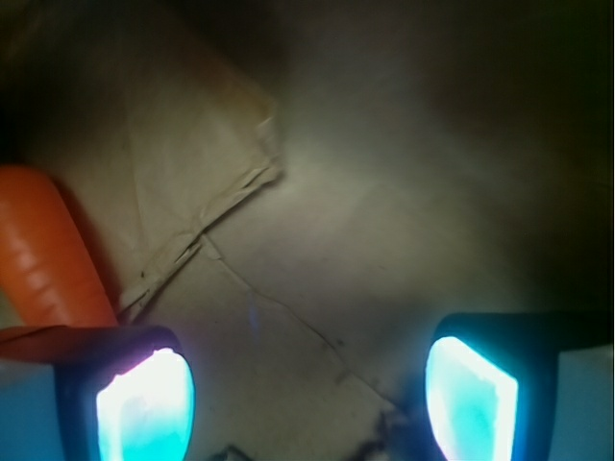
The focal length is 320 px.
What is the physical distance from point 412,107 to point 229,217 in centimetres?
7.7

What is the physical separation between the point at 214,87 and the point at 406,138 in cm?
7.3

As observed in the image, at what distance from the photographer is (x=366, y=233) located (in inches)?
4.47

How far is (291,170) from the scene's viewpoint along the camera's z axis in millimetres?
115

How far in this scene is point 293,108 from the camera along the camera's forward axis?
0.113m

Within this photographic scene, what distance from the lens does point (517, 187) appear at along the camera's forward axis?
10.4cm

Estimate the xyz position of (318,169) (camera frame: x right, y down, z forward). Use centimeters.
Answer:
(1.0, -2.4, 11.4)

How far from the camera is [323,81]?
111 mm

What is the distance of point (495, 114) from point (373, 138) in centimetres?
4.2

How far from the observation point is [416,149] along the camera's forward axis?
0.110 m

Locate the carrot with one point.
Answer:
(48, 250)

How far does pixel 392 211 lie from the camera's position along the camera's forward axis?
0.112m

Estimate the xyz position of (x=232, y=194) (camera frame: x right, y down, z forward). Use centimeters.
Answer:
(-2.2, -1.5, 11.8)

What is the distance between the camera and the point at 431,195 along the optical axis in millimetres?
110

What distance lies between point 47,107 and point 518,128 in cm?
18.9
